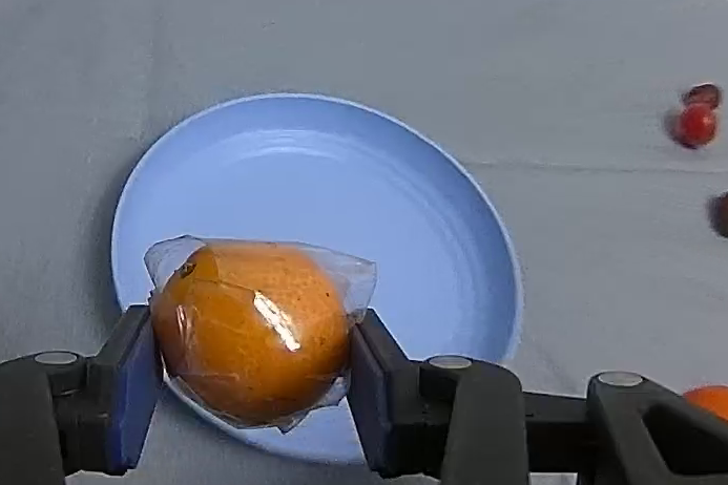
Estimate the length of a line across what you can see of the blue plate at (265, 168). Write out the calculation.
Real span ≈ 20.0 cm
Edge pixels: (127, 183), (514, 253)
Span in pixels = √((514 - 127)² + (253 - 183)²) = 393 px
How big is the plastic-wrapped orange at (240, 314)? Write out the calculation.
Real span ≈ 3.2 cm
Edge pixels: (185, 261), (324, 395)
Span in pixels = √((324 - 185)² + (395 - 261)²) = 193 px
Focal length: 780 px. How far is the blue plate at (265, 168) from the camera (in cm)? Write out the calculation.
Depth = focal length · real span / span in pixels = 780 · 20.0 / 393 = 39.7 cm
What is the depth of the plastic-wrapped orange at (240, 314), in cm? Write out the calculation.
Depth = focal length · real span / span in pixels = 780 · 3.2 / 193 = 12.9 cm
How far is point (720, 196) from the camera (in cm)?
46.0
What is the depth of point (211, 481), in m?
0.311
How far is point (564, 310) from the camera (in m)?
0.396
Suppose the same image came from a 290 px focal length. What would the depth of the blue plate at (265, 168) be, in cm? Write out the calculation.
Depth = focal length · real span / span in pixels = 290 · 20.0 / 393 = 14.8 cm
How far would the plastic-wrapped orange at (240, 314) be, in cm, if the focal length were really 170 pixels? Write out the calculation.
Depth = focal length · real span / span in pixels = 170 · 3.2 / 193 = 2.8 cm
